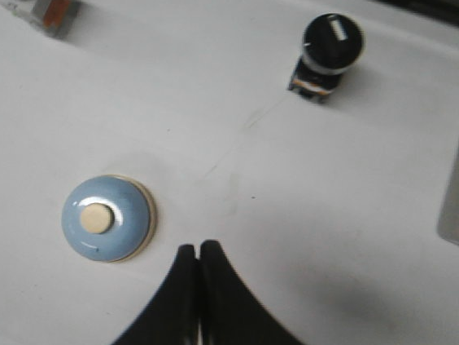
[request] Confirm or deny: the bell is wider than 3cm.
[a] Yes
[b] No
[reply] [a] Yes
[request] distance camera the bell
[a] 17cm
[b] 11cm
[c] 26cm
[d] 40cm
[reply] [c] 26cm
